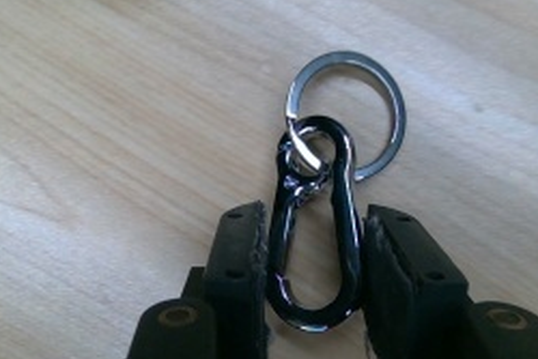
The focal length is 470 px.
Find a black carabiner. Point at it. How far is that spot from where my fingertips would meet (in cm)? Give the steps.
Where the fingertips would meet: at (313, 254), depth ≈ 11.2 cm
Black carabiner: at (298, 185), depth ≈ 9.3 cm
Ahead = object depth − fingertip depth = 9.3 − 11.2 = -1.9 cm
Right of the fingertips ≈ -0.5 cm
Down from the fingertips ≈ -1.5 cm
Distance = √(ahead² + right² + down²) = √((-1.9)² + (-0.5)² + (-1.5)²) = 2.5 cm
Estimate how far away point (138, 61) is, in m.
0.112
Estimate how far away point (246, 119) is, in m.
0.113
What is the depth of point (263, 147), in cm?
11.4
